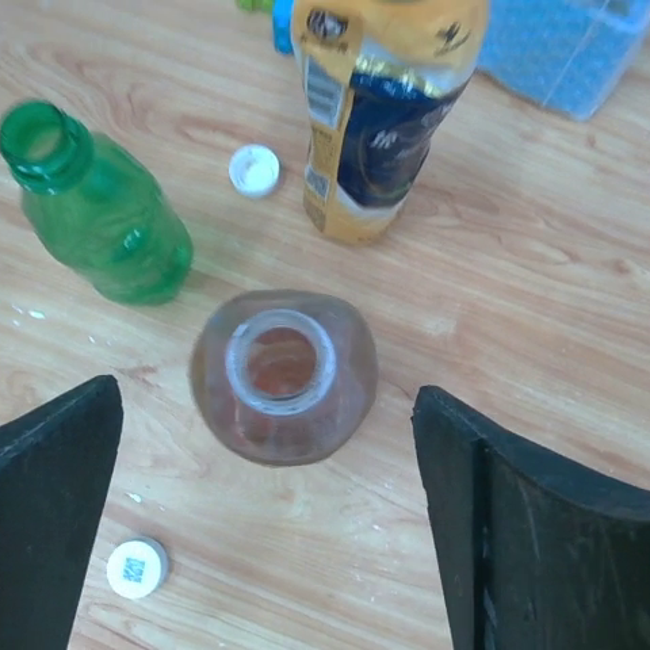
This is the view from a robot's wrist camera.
In which direction, right or left, would the white cap located at 136,565 travel across the frame if it were taken away from the middle?
left
If this photo were printed on thin paper, held up to a light and viewed from the back, on which side would the green bottle located at 109,226 be: left or right?
right
Which side, left or right, should the arm veer to avoid clipping the green bottle located at 109,226?
right
Ignoring the half of the frame that the white cap located at 136,565 is missing from, which half remains to look at, left or right?
left
